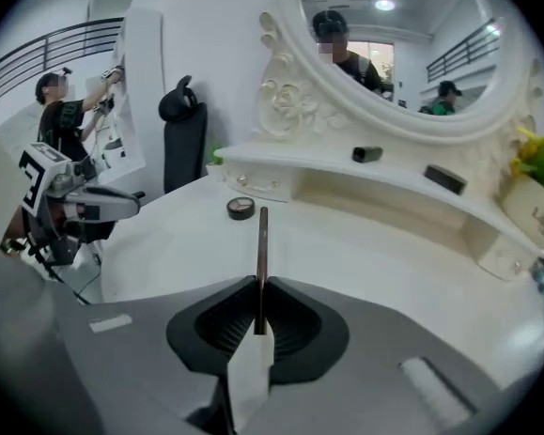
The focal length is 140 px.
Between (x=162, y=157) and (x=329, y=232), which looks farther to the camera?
(x=162, y=157)

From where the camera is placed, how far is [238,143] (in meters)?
0.487

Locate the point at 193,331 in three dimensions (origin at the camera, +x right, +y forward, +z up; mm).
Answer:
(-30, 43, -45)

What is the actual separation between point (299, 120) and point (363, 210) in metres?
0.224

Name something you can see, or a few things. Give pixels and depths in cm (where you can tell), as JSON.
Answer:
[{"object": "mirror shelf", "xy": [295, 159]}, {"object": "thin makeup pencil", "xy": [261, 245]}, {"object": "dark tube", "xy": [367, 153], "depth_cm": 17.1}]

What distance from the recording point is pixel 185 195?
1.012 feet

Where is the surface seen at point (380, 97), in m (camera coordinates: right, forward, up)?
(0.187, 0.158, 0.198)

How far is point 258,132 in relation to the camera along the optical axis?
32.6 cm

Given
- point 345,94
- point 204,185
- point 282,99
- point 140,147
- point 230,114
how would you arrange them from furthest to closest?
1. point 140,147
2. point 230,114
3. point 204,185
4. point 282,99
5. point 345,94

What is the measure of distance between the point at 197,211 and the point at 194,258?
0.116 metres

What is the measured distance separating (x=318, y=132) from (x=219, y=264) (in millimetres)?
299

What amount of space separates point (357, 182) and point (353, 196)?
30 millimetres

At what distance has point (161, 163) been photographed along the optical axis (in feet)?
2.501

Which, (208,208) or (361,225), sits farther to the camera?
(208,208)

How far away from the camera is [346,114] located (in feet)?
0.692

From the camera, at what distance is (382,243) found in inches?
6.88

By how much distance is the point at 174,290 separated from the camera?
0.129 metres

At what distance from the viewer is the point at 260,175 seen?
0.251m
